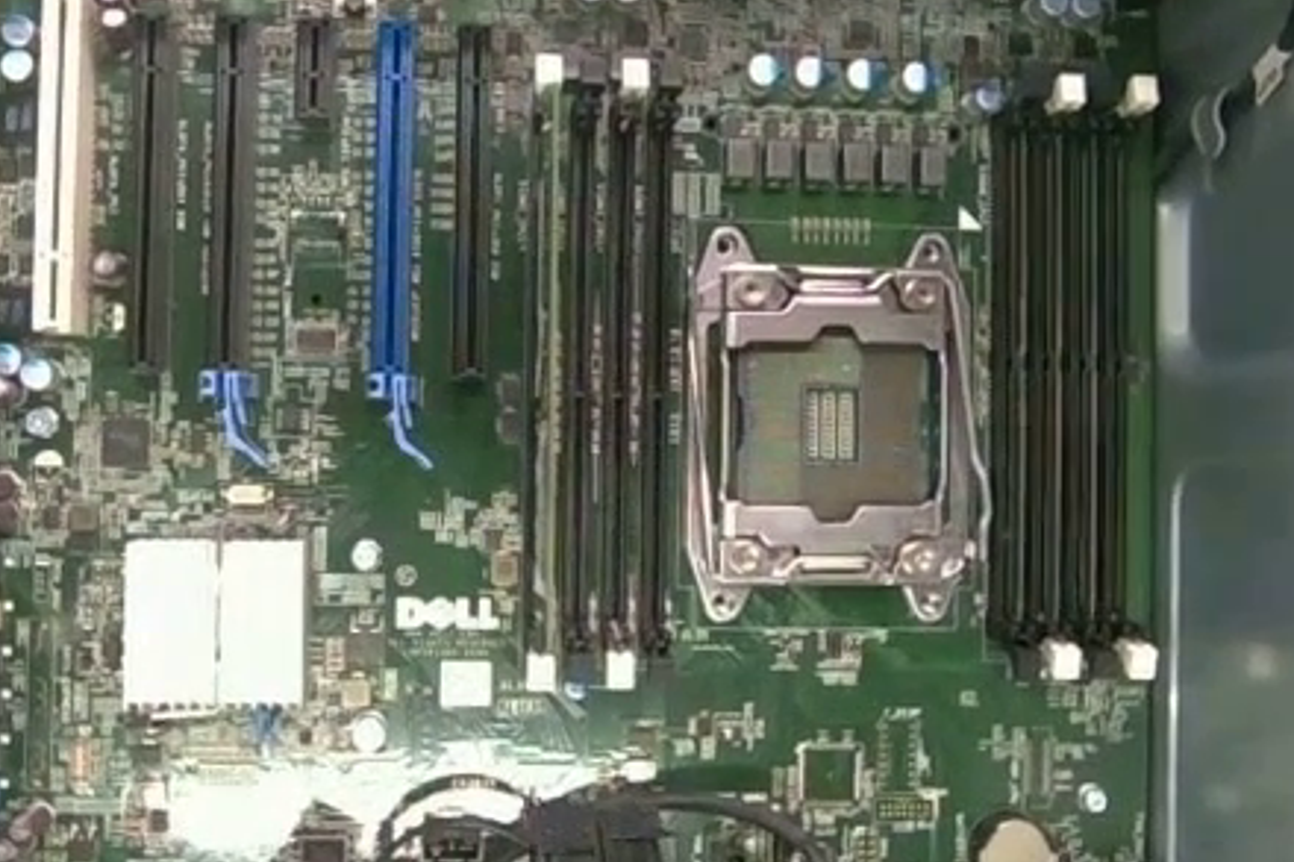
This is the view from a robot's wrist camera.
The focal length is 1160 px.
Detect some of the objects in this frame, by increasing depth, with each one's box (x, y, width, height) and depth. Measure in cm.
- blue PCIe slot: [368, 21, 64, 447], 28.9 cm
- black PCIe slot: [129, 12, 50, 359], 29.4 cm
- black RAM slot: [209, 18, 50, 353], 29.5 cm
- black RAM slot: [294, 18, 41, 103], 29.7 cm
- black PCIe slot: [556, 85, 47, 568], 30.3 cm
- black PCIe slot: [450, 26, 41, 354], 30.4 cm
- black PCIe slot: [632, 91, 47, 565], 30.7 cm
- silver CPU socket: [685, 227, 303, 394], 30.8 cm

